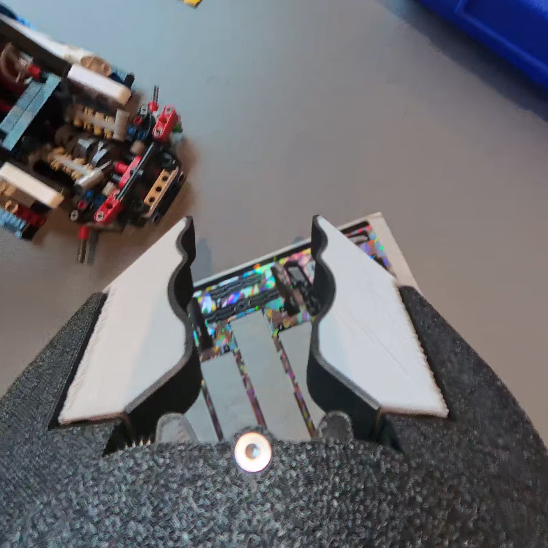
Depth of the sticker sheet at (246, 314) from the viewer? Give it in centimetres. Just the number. 19.6
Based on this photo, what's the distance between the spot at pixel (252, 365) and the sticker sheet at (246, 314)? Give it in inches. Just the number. 1.2
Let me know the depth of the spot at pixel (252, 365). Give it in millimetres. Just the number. 192
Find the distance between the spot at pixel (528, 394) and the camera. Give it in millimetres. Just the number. 188
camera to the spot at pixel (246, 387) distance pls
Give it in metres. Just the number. 0.191
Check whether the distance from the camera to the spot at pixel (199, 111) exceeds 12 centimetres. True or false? True.
